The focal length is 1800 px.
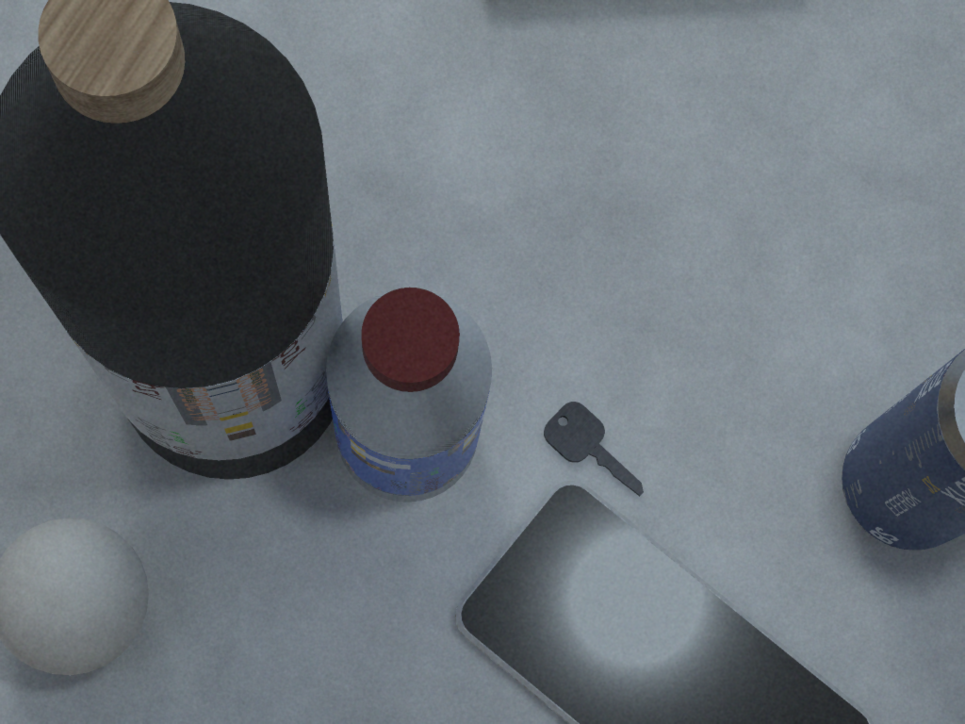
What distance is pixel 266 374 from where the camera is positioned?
54.6 centimetres

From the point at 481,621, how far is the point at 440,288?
0.432ft

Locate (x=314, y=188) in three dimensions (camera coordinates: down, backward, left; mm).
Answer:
(-45, -465, 44)

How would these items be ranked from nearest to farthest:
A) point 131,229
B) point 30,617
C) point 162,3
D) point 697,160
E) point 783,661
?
point 162,3 < point 131,229 < point 30,617 < point 783,661 < point 697,160

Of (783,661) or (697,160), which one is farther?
(697,160)

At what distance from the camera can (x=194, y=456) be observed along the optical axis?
0.642 m

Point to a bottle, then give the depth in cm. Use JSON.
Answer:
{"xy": [408, 392], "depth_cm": 56.1}

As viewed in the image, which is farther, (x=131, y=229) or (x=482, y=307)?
(x=482, y=307)

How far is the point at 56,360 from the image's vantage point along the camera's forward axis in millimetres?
691

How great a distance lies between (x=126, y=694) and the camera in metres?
0.662

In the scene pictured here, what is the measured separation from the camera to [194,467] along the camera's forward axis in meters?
0.666

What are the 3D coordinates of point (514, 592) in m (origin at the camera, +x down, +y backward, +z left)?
(0.086, -0.670, -0.012)

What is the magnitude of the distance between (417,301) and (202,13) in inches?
4.89

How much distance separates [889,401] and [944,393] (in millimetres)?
136

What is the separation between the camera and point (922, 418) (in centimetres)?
58.5

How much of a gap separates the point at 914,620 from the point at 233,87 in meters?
0.373

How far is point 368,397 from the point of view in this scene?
1.869ft

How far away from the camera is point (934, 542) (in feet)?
2.180
